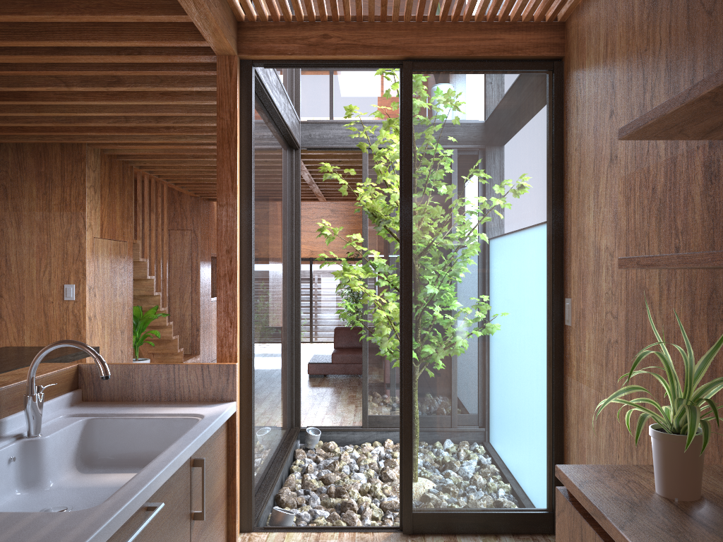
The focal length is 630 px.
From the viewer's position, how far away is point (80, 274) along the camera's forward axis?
5049 mm

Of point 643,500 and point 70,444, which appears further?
point 70,444

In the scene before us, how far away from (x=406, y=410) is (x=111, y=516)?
1.96 m

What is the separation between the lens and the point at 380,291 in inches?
200

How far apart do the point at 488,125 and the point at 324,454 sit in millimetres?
2846

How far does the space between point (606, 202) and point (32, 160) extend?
4526 millimetres

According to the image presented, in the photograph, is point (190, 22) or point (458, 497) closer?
point (190, 22)

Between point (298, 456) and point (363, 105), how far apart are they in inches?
110

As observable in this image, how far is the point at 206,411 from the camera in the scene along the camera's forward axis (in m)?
2.05

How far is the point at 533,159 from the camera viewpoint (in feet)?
9.88

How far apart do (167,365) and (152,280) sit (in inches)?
185

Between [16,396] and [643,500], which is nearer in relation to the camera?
[643,500]

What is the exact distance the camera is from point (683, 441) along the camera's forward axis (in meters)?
1.32

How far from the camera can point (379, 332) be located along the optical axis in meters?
3.82

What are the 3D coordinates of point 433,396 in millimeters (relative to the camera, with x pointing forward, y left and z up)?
(3013, -299, -586)

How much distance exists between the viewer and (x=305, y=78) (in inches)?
200

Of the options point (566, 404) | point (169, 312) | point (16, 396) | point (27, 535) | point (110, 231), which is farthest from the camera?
point (169, 312)

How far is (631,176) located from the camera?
222 cm

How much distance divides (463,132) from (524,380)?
123cm

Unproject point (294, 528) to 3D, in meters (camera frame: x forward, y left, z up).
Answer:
(3.06, 0.38, -1.24)

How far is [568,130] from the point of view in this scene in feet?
9.58

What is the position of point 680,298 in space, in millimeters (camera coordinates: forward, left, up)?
(1865, -919, -70)

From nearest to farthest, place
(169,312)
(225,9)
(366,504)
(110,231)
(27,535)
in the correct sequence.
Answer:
(27,535)
(225,9)
(366,504)
(110,231)
(169,312)
